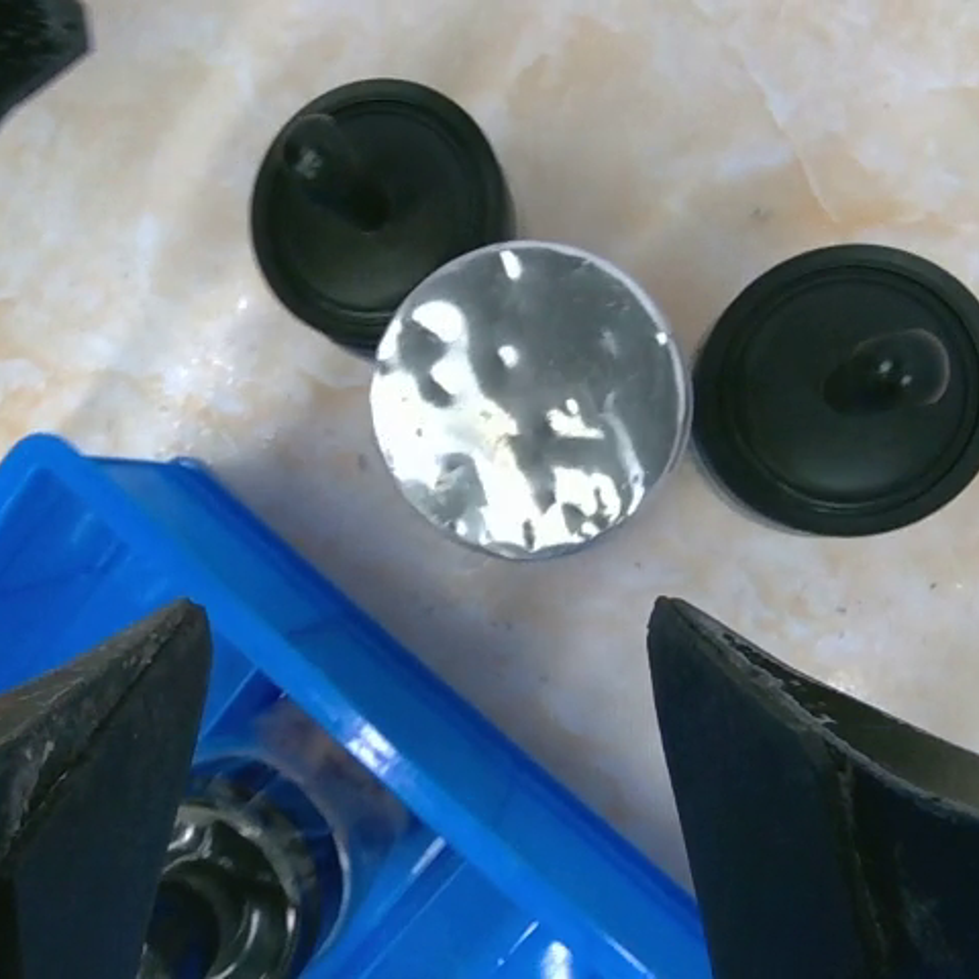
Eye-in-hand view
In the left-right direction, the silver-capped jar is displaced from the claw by 0.017 metres to the right.
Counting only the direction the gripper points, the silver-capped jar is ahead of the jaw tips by 0.033 metres.
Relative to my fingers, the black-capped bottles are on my right.
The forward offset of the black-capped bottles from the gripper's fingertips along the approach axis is 0.040 metres.
